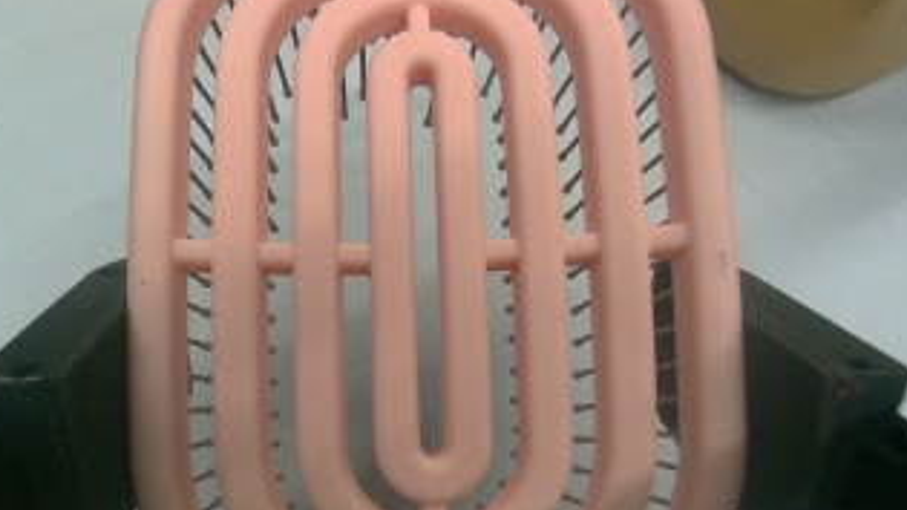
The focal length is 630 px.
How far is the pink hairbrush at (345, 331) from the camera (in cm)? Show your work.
Actual span ≈ 7.3 cm
Edges: (131, 331), (738, 331)
Apparent span = 738 − 131 = 607 px
Depth = focal length × actual span / apparent span = 630 × 7.3 / 607 = 7.6 cm
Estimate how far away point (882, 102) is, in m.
0.172
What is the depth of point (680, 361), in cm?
7.4
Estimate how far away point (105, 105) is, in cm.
18.2
